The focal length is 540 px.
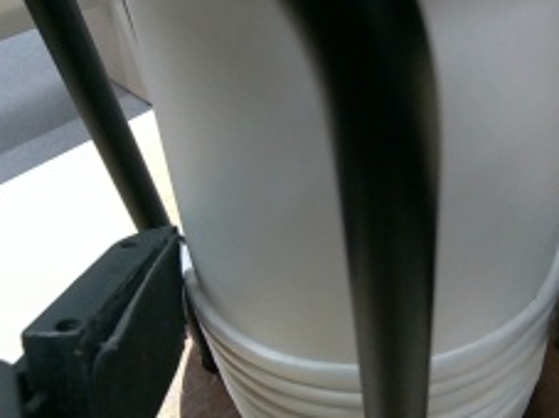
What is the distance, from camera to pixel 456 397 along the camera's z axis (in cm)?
8.3

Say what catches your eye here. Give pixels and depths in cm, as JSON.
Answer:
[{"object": "stacked white paper cup column", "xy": [299, 399], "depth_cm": 7.6}]

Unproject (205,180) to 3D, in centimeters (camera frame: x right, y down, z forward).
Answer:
(-0.8, -0.3, 6.2)

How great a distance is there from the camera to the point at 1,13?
1300mm

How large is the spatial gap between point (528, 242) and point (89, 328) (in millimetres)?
55

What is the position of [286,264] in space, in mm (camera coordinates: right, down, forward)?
(1, 6, 62)

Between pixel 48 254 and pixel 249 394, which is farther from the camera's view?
pixel 48 254

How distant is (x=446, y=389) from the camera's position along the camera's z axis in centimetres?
8.0

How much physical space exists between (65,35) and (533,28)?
0.068 m

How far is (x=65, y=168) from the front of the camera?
23.7 centimetres

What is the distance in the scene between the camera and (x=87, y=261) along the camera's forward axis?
7.42 inches

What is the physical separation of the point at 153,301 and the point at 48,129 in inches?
68.43

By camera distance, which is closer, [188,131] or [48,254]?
[188,131]

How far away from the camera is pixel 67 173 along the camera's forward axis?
0.233 m

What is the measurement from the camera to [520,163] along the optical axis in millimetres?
57

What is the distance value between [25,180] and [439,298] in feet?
0.698

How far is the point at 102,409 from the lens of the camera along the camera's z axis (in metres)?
0.065

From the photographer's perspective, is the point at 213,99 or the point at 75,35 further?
the point at 75,35
